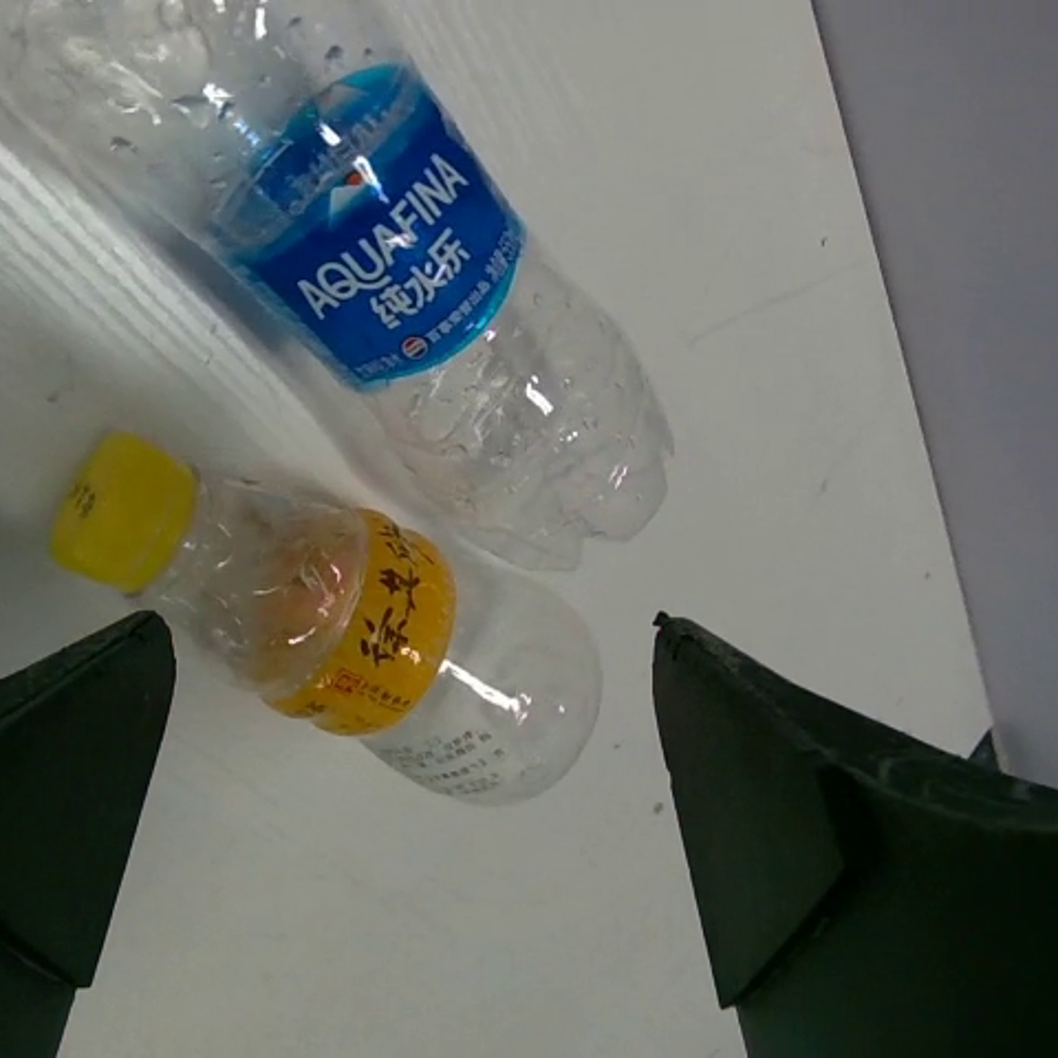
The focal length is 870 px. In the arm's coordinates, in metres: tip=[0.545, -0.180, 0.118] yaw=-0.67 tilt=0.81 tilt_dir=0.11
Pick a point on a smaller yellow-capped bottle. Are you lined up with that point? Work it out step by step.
Smaller yellow-capped bottle: pixel (349, 638)
Spot straight below the gripper: (257, 536)
Error right in the image ~ 0.012 m
Error up in the image ~ -0.022 m
Image right, in the arm's axes = (cos(yaw), sin(yaw)) = (cos(-0.67), sin(-0.67)) = (0.784, -0.621)
Image up, in the arm's axes = (-sin(yaw), cos(yaw)) = (0.621, 0.784)
Move = error right * image right + error up * image up = 0.012 * (0.784, -0.621) + (-0.022) * (0.621, 0.784) = (-0.004, -0.025) m
Target = tip + move = (0.545, -0.180) + (-0.004, -0.025) = (0.541, -0.205) m
Length of the move = sqrt((-0.004)**2 + (-0.025)**2) = 0.025 m
Lined up (within 0.02 m)? 0.025 >= 0.02, so no
